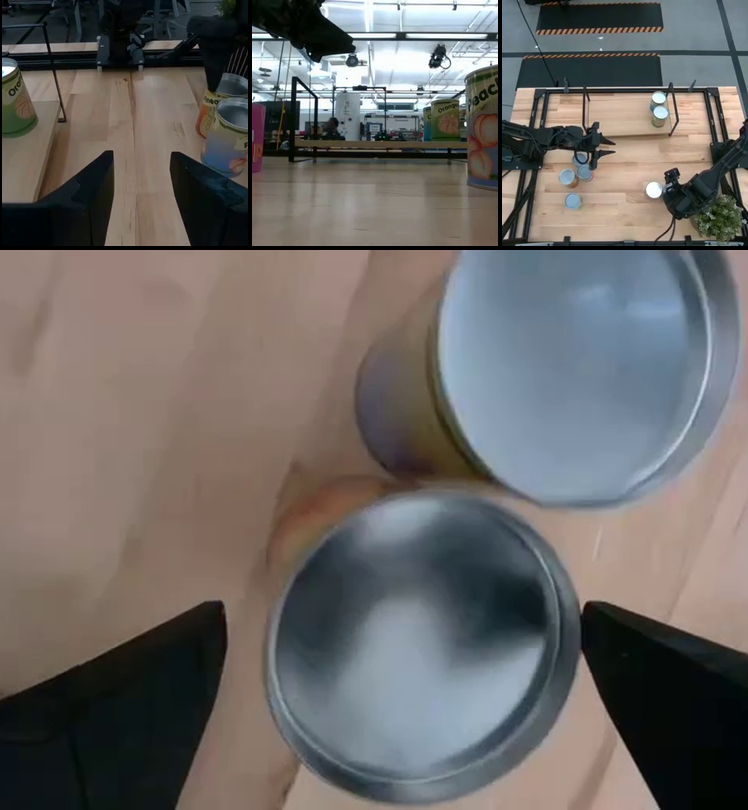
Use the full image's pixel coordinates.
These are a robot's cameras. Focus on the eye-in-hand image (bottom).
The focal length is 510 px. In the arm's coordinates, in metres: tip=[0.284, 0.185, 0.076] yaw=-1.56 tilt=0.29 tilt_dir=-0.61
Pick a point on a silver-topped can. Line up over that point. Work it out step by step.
Silver-topped can: at (413, 645)
Going straight down, the gripper lands at: (413, 619)
Error right in the image ≈ 0.000 m
Error up in the image ≈ -0.005 m
Image right, in the arm's axes = (cos(yaw), sin(yaw)) = (cos(-1.56), sin(-1.56)) = (0.011, -1.000)
Image up, in the arm's axes = (-sin(yaw), cos(yaw)) = (1.000, 0.011)
Move = error right · image right + error up · image up = 0.000 · (0.011, -1.000) + (-0.005) · (1.000, 0.011) = (-0.005, 0.000) m
New position = tip + move = (0.284, 0.185) + (-0.005, 0.000) = (0.279, 0.185) m
Length of the move = √((-0.005)² + 0.000²) = 0.005 m
Lined up already (within 0.02 m)? 0.005 < 0.02, so yes
